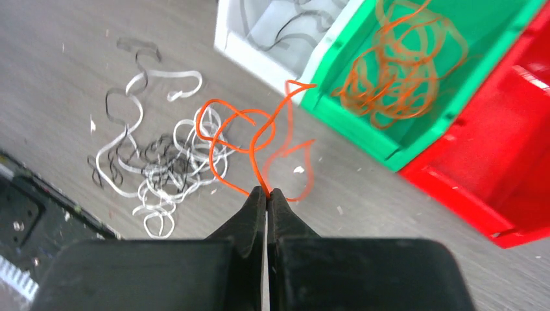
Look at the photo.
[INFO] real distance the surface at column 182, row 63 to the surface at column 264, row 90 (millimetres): 114
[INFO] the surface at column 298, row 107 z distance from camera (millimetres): 329
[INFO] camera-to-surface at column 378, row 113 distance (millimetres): 309
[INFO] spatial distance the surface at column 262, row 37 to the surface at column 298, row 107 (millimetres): 95
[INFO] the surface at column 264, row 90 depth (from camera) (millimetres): 337
